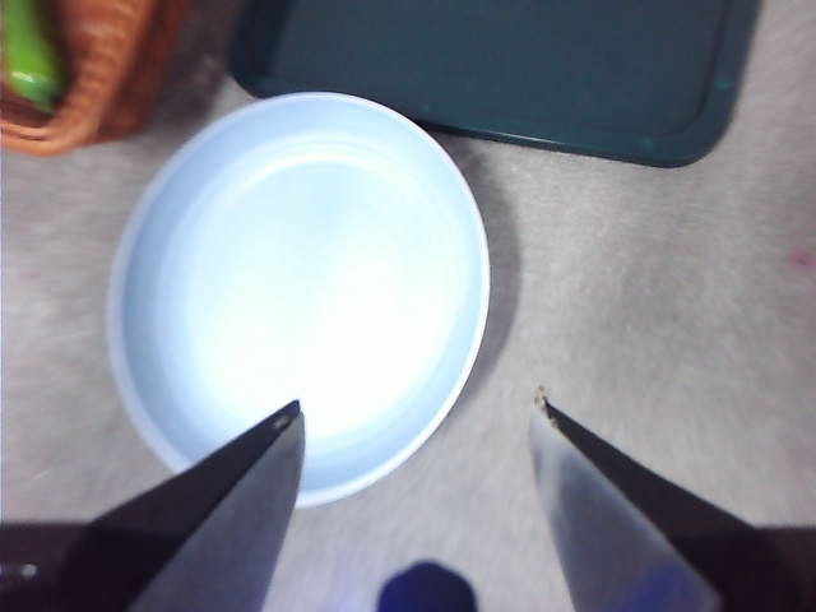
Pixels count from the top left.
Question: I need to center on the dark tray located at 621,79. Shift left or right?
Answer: Right

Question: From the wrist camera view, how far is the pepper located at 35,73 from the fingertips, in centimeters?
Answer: Around 34.9cm

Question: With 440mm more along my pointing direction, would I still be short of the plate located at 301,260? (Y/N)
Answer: N

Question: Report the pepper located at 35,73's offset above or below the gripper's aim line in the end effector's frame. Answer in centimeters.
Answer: Up: 7.7cm

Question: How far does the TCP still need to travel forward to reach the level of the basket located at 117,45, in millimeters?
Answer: Around 206mm

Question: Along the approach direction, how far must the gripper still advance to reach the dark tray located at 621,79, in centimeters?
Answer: Around 18.6cm

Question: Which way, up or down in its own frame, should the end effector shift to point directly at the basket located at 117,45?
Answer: Up

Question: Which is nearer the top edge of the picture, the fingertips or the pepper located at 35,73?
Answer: The pepper located at 35,73

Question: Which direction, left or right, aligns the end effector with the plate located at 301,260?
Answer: Left

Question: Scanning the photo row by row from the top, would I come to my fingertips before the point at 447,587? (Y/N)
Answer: Y

